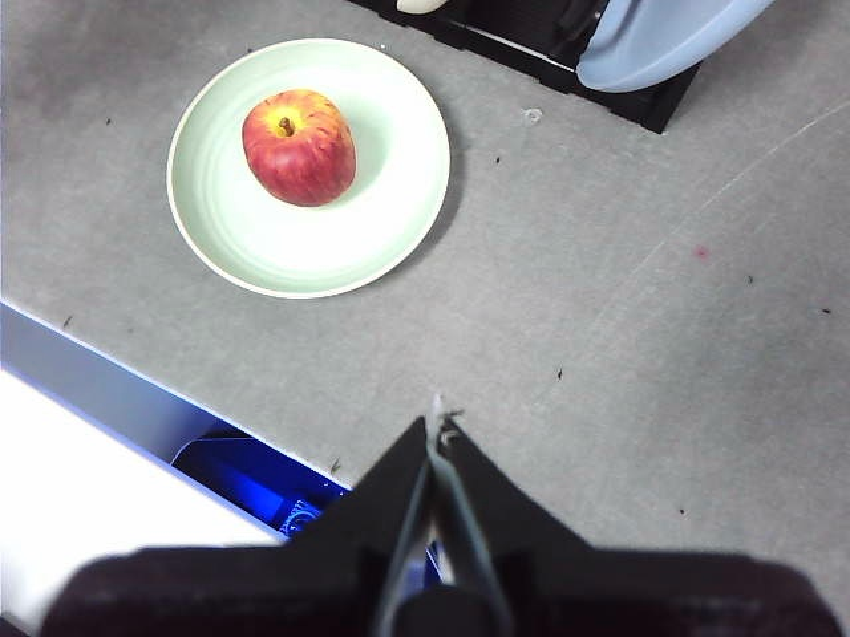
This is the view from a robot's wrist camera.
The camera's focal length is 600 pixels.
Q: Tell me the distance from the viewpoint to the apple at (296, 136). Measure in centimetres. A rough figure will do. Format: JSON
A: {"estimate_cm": 38}
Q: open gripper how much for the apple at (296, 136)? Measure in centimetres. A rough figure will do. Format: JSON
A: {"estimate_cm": 7}
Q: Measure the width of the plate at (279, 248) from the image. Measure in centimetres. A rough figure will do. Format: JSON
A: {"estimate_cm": 20}
